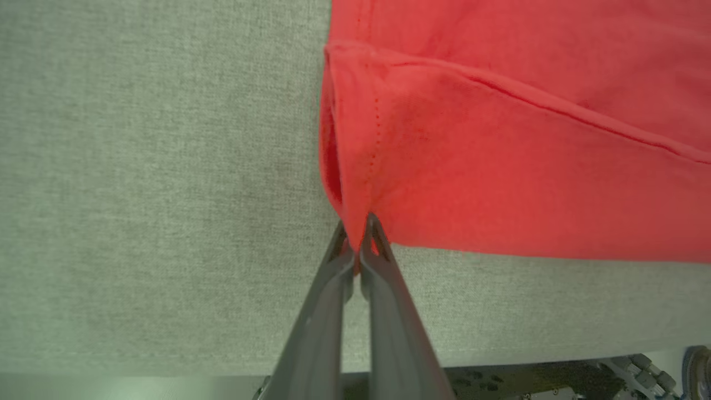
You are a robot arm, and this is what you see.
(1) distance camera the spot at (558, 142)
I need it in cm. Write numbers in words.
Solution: twelve centimetres
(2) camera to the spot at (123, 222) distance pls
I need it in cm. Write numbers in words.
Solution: ten centimetres
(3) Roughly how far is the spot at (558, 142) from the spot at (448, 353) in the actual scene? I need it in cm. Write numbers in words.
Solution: twelve centimetres
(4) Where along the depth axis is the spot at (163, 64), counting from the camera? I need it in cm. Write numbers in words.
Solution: ten centimetres
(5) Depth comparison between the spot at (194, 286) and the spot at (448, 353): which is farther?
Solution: the spot at (448, 353)
